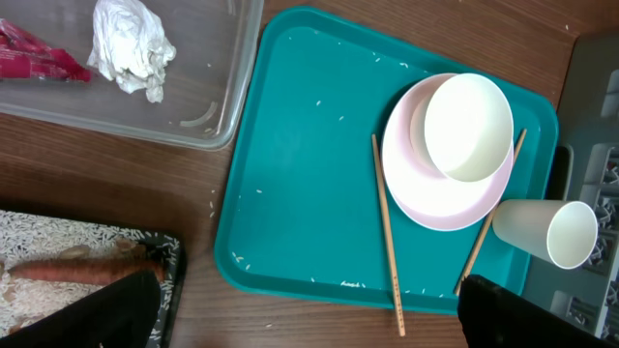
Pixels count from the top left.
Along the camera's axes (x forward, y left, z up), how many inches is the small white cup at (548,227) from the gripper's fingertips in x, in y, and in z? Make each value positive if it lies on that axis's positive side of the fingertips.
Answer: (9.5, -10.2, -0.9)
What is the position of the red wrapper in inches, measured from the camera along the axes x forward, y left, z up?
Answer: (9.8, 8.8, 3.6)
